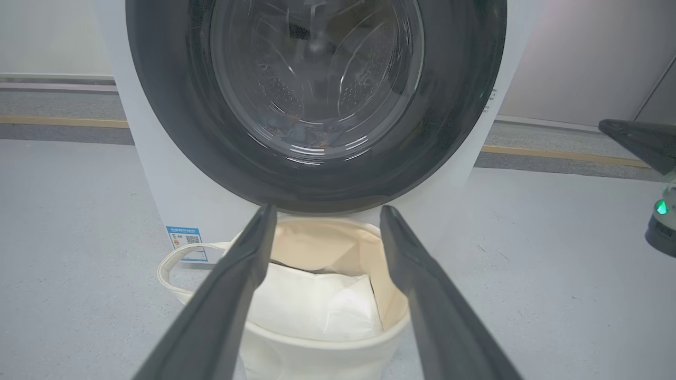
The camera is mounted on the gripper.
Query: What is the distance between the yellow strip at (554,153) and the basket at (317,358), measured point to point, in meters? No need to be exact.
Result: 1.41
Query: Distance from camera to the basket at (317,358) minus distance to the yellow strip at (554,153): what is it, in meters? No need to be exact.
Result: -0.86
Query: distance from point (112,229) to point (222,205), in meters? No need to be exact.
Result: 0.48
